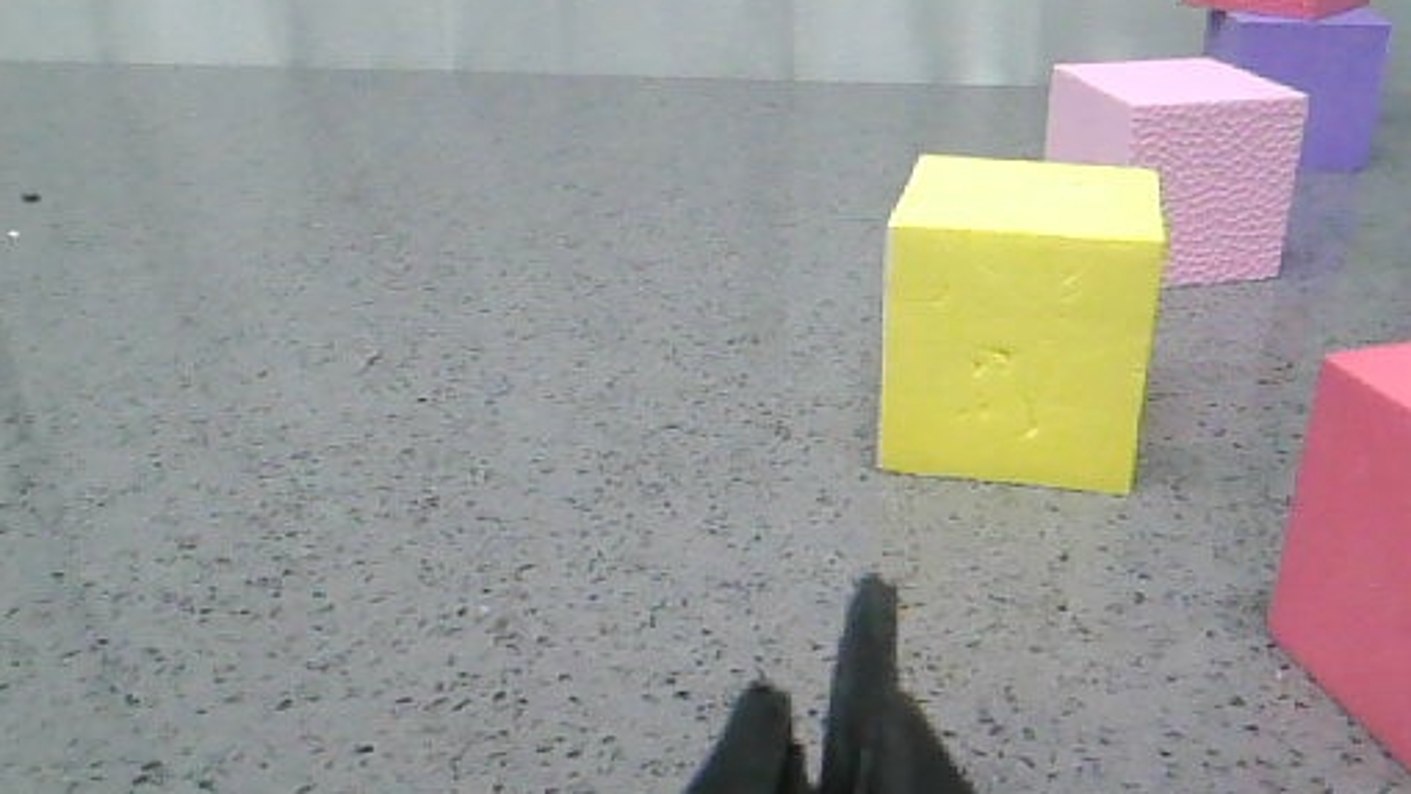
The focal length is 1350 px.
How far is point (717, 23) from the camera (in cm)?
72.0
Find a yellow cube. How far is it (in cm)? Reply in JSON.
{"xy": [1025, 264], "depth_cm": 29.6}
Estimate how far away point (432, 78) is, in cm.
71.5
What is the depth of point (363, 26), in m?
0.726
